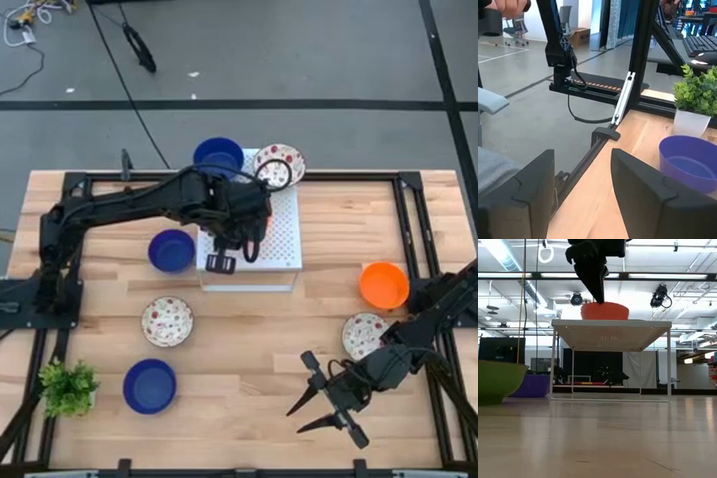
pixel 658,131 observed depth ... 0.54 metres
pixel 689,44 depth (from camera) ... 1.05 metres
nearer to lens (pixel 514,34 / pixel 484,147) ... pixel 484,147
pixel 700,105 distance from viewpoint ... 0.47 metres
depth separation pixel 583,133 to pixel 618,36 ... 3.36 metres
